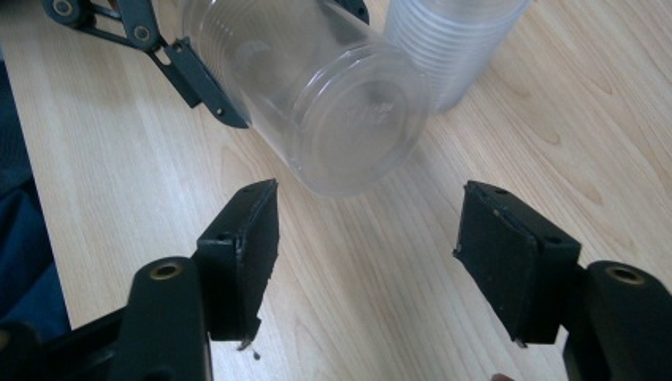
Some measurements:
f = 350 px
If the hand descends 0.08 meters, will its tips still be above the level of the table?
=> yes
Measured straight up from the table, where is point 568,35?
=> Its height is 0.00 meters.
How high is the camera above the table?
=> The camera is at 0.23 meters.
